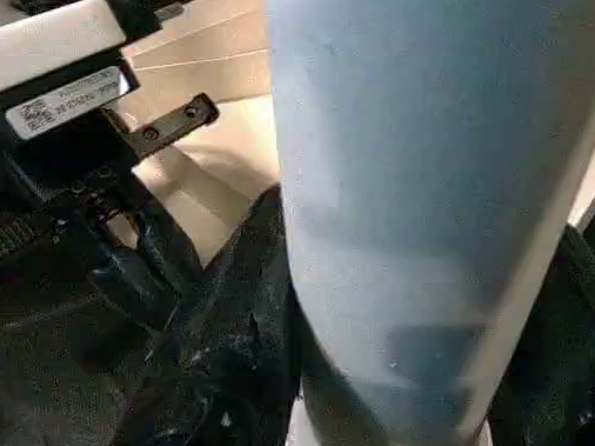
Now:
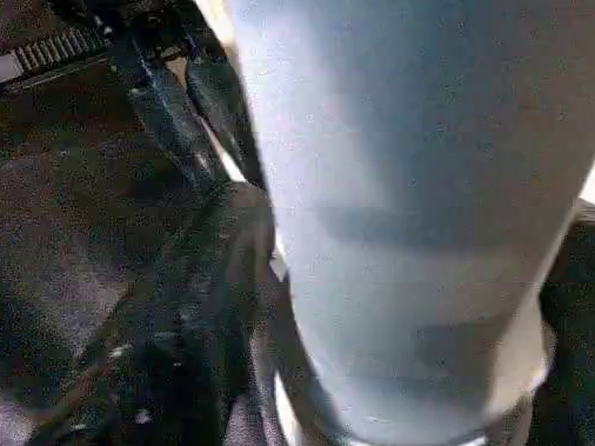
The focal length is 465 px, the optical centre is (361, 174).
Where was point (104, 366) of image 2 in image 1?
on the gripper
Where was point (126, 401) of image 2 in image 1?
on the gripper
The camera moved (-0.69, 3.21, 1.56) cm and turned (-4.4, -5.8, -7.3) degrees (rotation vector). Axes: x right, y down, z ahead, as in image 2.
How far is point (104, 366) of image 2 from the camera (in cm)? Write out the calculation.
Same point in image 1: it moves with the camera, so can't triangulate
Estimated depth ~ 5.3 cm
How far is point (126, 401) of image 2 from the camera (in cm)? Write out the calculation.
Same point in image 1: it moves with the camera, so can't triangulate
Estimated depth ~ 5.2 cm
